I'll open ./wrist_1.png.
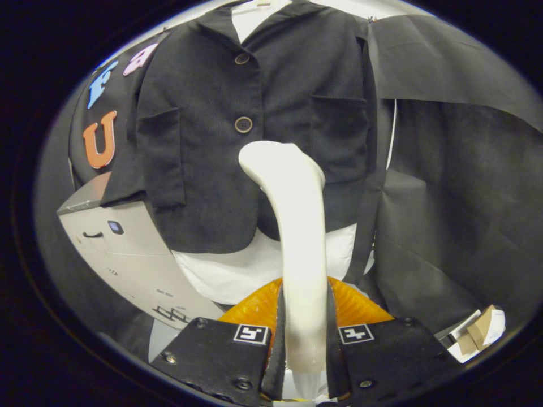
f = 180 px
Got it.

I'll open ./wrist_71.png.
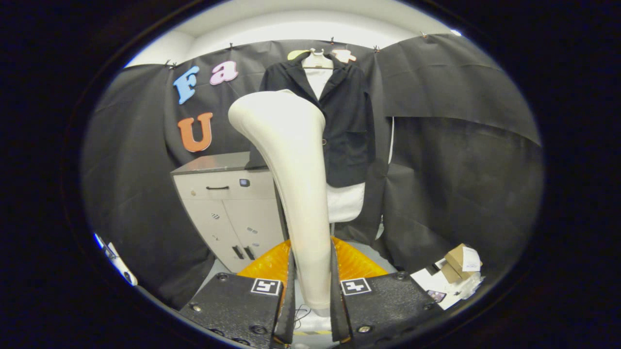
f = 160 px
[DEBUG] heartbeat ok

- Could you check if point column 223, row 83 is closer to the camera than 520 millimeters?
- no
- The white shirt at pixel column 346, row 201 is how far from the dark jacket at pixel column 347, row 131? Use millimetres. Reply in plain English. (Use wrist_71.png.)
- They're about 296 millimeters apart.
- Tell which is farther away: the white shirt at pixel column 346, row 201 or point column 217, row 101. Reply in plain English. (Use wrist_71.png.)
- Point column 217, row 101 is further away.
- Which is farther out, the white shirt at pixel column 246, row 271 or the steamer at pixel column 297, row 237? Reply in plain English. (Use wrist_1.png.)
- It would be the white shirt.
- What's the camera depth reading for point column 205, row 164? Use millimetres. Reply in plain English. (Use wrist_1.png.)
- Its depth is about 214 millimeters.
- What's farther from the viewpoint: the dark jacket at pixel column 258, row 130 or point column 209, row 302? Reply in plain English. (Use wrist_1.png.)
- My answer is point column 209, row 302.
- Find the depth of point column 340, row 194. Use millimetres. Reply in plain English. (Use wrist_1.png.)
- The depth is 241 millimeters.
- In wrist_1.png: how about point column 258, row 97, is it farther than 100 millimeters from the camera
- yes
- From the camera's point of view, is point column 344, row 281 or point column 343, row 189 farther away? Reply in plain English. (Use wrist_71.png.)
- Point column 343, row 189 is further away.
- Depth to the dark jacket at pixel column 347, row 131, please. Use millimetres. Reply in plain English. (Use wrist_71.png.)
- Its depth is about 526 millimeters.
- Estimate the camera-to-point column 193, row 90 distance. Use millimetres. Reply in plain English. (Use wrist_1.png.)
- The camera is 174 millimeters from point column 193, row 90.
